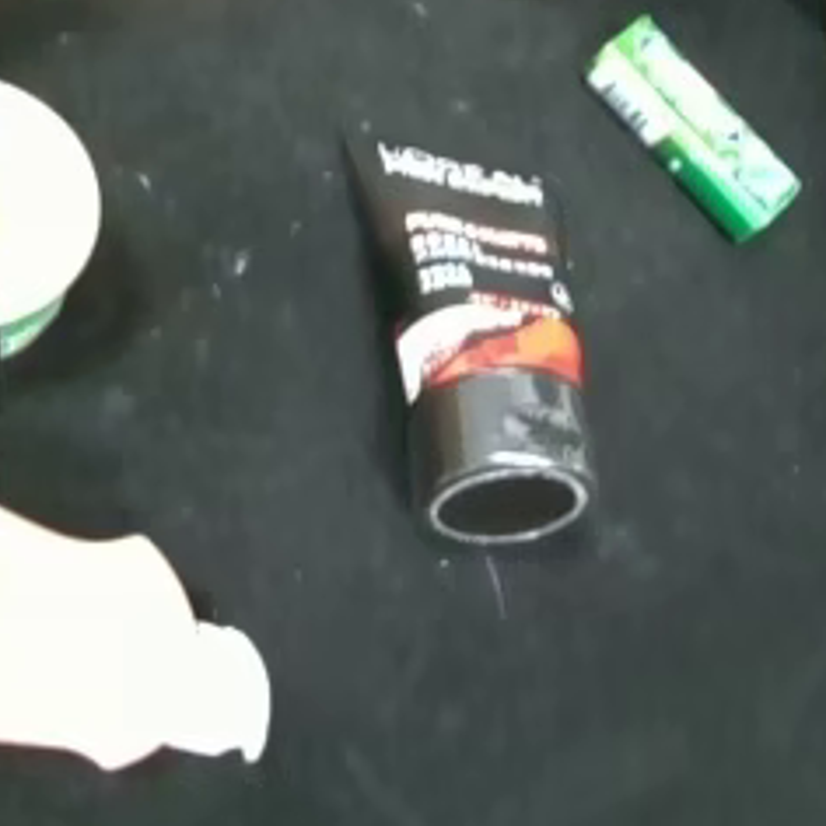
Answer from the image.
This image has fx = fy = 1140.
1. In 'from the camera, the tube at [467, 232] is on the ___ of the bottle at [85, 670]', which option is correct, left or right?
Right.
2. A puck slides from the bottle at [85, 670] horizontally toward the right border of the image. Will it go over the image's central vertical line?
Yes.
